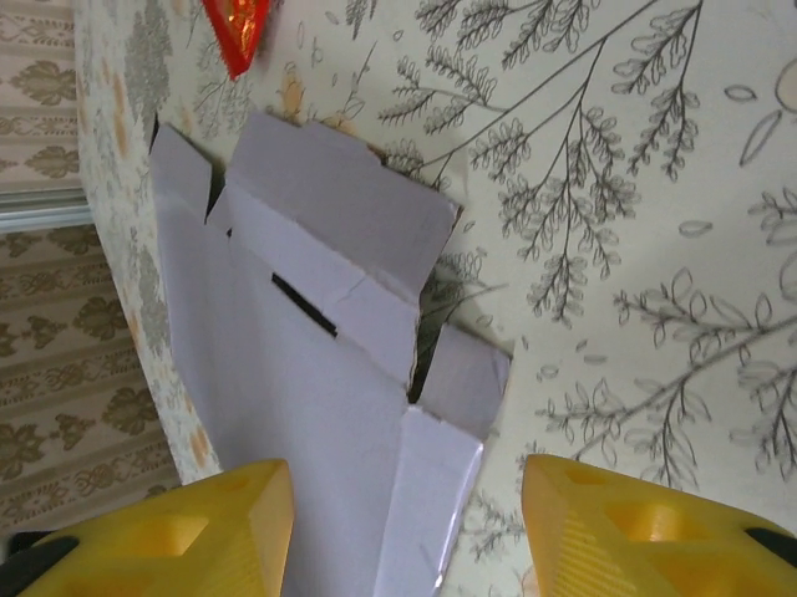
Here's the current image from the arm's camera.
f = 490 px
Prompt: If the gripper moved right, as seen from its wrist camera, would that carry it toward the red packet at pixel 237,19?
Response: no

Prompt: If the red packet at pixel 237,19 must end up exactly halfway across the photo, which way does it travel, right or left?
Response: right

